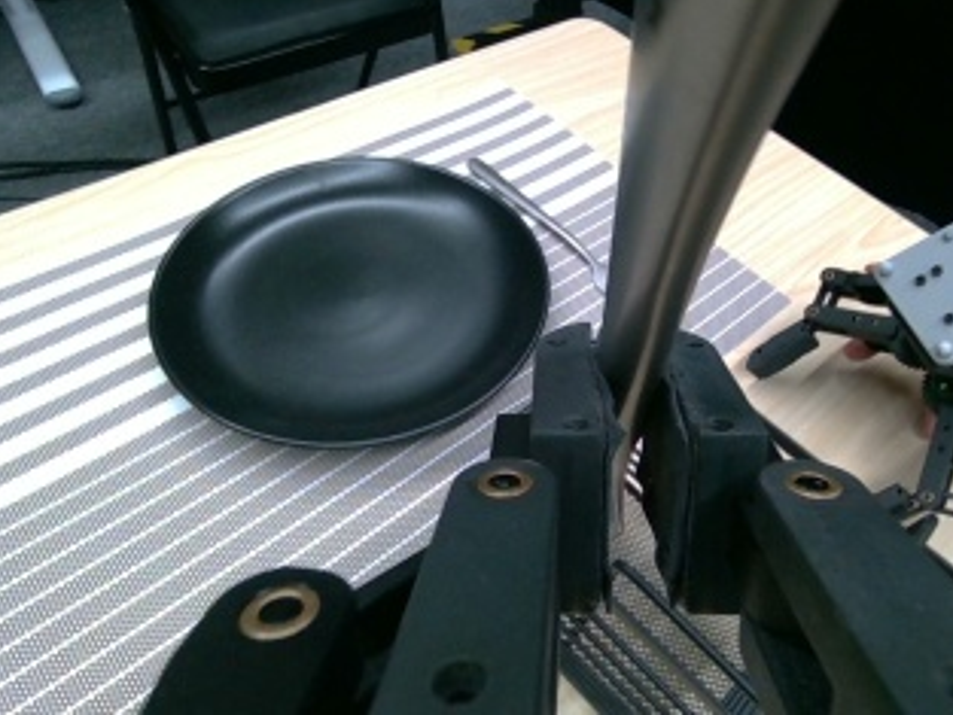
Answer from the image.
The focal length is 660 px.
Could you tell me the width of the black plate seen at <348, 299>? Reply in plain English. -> It measures about 20.7 cm.
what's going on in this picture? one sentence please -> a black gripper is holding a shiny metal utensil over a table set with a dark round dish and a fork-like utensil on a placemat, with part of another robot arm at the right.
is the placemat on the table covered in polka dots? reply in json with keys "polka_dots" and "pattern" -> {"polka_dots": false, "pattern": "stripes"}
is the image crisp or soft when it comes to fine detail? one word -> soft
